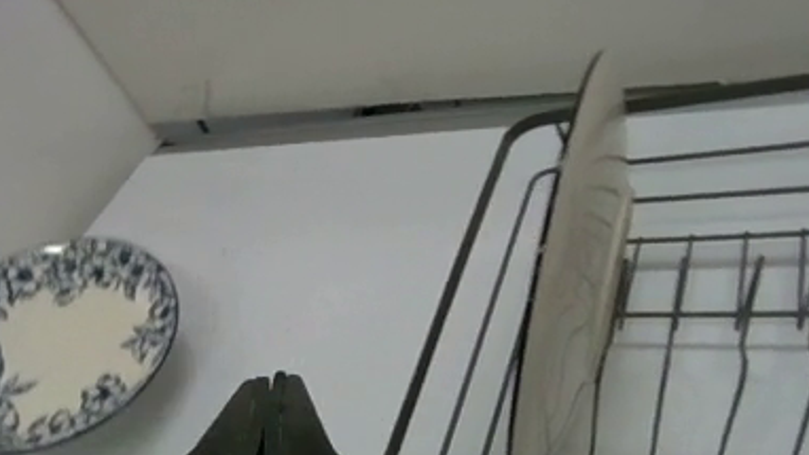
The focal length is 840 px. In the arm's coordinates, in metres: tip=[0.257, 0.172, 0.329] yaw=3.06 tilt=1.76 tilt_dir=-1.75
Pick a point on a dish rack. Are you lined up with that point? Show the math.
Dish rack: pixel (786, 396)
Where the gripper would land if it went straight down: below the image
Gap right in the image ≈ 0.138 m
Gap up in the image ≈ 0.197 m
Image right, in the arm's axes = (cos(yaw), sin(yaw)) = (cos(3.06), sin(3.06)) = (-0.997, 0.082)
Image up, in the arm's axes = (-sin(yaw), cos(yaw)) = (-0.082, -0.997)
Move = gap right × image right + gap up × image up = 0.138 × (-0.997, 0.082) + 0.197 × (-0.082, -0.997) = (-0.154, -0.185) m
New position = tip + move = (0.257, 0.172) + (-0.154, -0.185) = (0.103, -0.013) m
Distance to move = √((-0.154)² + (-0.185)²) = 0.241 m
Lined up (within 0.02 m)? 0.241 ≥ 0.02, so no
